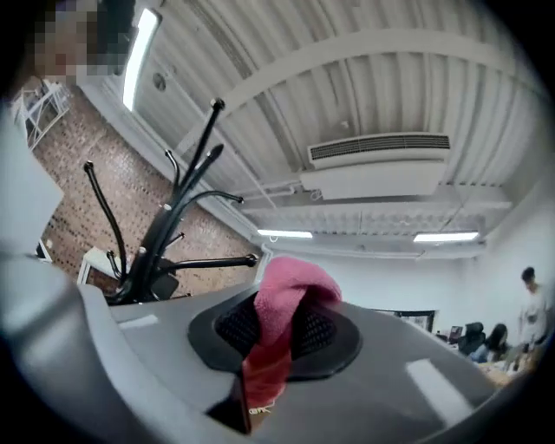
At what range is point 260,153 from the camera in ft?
5.60

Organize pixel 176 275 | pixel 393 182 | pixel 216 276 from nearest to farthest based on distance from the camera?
1. pixel 393 182
2. pixel 176 275
3. pixel 216 276

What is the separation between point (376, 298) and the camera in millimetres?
2115

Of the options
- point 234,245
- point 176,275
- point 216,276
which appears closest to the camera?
point 176,275

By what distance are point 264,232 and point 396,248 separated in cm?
266.7

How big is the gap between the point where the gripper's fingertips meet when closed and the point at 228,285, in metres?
3.53

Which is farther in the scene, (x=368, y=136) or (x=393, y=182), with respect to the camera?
(x=393, y=182)

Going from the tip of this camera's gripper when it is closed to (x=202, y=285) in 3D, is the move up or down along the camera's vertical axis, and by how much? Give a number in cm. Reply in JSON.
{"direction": "down", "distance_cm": 138.9}

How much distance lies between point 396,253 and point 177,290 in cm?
415.4

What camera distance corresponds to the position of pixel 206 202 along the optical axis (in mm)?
2529

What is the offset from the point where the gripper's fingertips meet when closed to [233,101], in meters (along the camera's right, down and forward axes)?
(-0.405, -1.130, 0.822)

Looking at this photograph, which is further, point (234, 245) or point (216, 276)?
point (234, 245)

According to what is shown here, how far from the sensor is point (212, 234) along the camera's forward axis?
270.3 cm

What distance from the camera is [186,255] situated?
2.18 meters

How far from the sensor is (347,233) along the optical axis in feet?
9.50

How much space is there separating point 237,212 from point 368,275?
3190 mm

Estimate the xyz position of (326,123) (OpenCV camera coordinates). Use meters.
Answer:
(0.484, -0.963, 1.105)

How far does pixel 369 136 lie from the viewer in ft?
2.88

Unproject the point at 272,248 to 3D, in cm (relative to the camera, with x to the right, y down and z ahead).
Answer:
(-16.6, 85.2, 370.1)

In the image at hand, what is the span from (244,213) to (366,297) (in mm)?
3276

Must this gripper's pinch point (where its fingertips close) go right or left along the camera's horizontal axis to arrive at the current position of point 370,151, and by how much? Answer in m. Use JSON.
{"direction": "right", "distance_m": 0.806}

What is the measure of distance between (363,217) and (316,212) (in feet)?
3.02

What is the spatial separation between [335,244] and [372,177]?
1839 millimetres

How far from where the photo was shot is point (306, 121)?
1.16 meters

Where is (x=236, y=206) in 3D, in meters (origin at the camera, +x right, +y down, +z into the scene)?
(-0.909, -0.260, 2.737)

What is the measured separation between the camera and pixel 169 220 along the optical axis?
0.671 ft

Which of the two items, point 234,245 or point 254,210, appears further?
point 234,245
